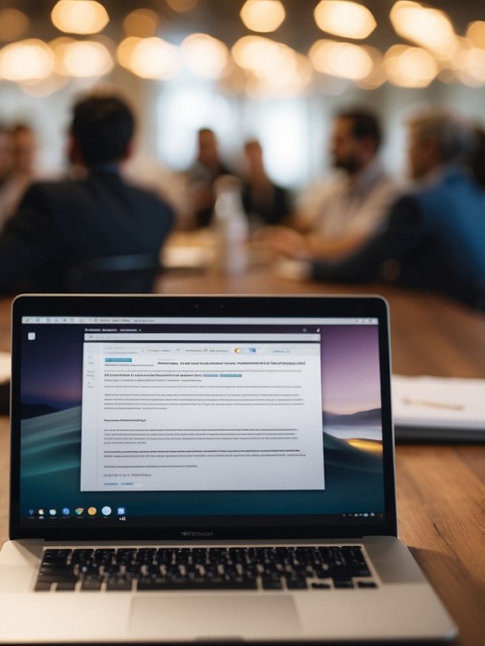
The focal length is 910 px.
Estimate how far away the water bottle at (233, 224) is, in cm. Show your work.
Edges: (225, 175), (236, 274)
True size ≈ 36.9 cm
Size in pixels = √((236 − 225)² + (274 − 175)²) = 100 px
Distance = focal length × true size ÷ size in pixels = 910 × 36.9 ÷ 100 = 335.8 cm
